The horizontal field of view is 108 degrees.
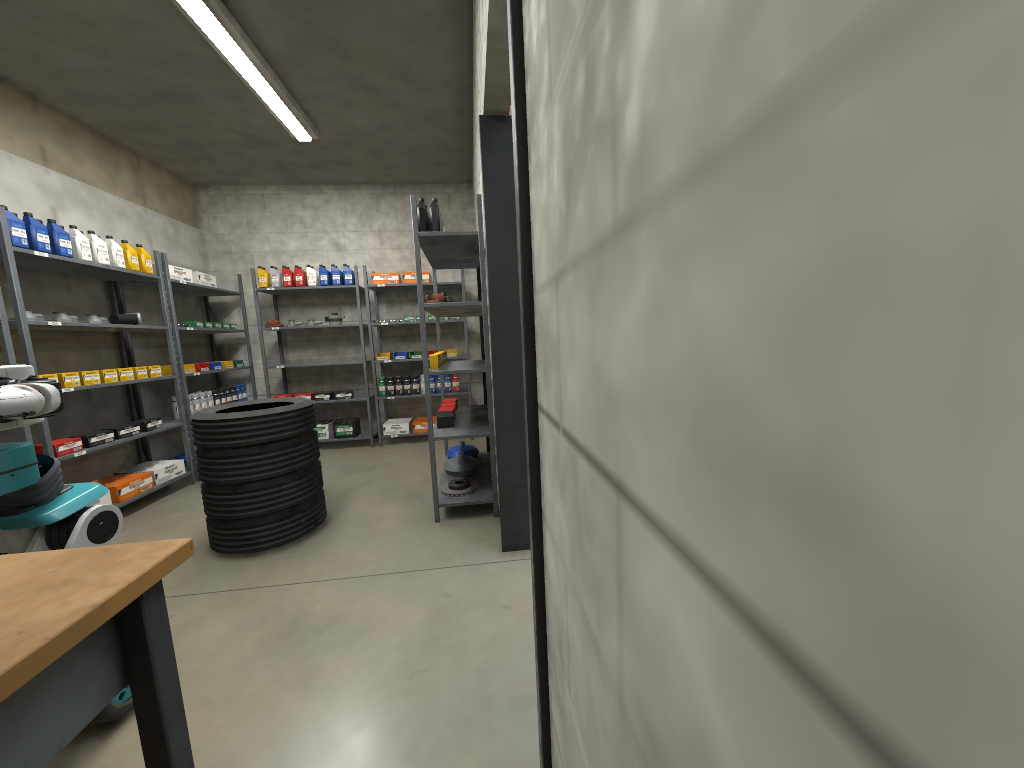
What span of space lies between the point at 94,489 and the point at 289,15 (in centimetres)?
246.2

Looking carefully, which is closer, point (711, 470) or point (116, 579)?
point (711, 470)

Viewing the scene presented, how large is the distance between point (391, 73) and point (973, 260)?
3.267 meters

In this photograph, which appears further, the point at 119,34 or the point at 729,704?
the point at 119,34

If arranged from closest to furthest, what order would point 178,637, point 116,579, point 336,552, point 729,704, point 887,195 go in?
1. point 887,195
2. point 729,704
3. point 116,579
4. point 178,637
5. point 336,552

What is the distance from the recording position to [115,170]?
3.114 metres

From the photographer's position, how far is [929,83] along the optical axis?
0.289 feet

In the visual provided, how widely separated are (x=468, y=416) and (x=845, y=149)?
277.7 centimetres

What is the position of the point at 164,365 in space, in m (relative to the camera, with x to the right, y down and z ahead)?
(-3.244, -0.173, 3.491)

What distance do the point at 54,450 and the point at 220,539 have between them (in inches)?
47.32

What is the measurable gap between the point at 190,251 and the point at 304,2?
3.069m

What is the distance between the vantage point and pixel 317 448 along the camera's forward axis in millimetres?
2384

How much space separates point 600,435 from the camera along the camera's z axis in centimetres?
34.0

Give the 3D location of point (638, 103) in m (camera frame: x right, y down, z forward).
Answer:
(0.078, -0.173, 0.231)

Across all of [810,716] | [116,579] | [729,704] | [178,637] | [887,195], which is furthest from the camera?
[178,637]

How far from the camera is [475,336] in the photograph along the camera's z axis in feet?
14.761

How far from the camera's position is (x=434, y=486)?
2.309m

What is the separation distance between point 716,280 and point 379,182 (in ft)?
15.735

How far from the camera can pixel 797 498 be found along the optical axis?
132 millimetres

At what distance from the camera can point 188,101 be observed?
8.727ft

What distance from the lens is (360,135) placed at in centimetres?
319.5

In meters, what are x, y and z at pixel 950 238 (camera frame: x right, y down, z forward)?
(0.101, -0.033, 0.086)

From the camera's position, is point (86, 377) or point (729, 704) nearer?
point (729, 704)
